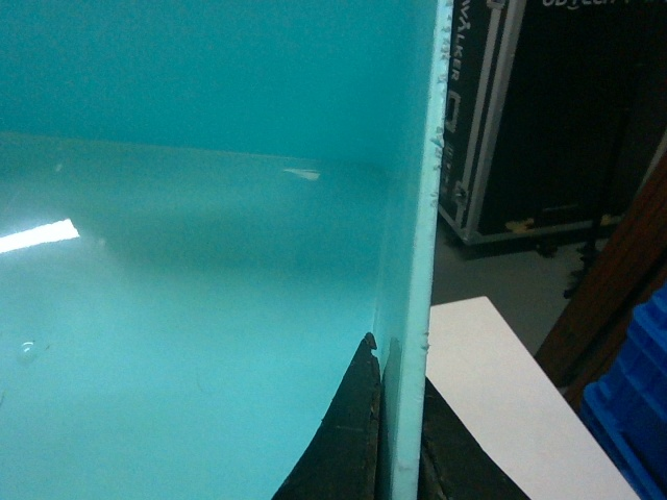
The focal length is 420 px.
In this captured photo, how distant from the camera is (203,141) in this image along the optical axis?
204mm

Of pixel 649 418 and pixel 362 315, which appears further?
pixel 649 418

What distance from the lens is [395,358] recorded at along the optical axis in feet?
0.26

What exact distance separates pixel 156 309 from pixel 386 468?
0.438 ft

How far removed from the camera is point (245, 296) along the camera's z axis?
0.577 feet

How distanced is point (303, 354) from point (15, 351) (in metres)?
0.12

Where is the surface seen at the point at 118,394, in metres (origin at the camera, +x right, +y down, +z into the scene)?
(-0.086, 0.052, 0.160)

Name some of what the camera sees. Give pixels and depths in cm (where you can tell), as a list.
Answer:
- dark blue crate (631,407): 55.9 cm
- brown post (615,282)
- black flight case (542,104)

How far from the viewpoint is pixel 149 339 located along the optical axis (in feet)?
0.55

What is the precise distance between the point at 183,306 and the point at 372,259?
82 millimetres

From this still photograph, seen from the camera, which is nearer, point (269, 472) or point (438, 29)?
point (438, 29)

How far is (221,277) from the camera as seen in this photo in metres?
0.18

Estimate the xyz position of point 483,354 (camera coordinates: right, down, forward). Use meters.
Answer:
(0.187, 0.127, 0.548)

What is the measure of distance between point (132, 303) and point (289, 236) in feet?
0.23

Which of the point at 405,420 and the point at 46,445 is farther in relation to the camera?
the point at 46,445

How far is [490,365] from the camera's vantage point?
1.760 ft

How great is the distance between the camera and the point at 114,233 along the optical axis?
0.19 metres

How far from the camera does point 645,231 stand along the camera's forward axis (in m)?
0.81
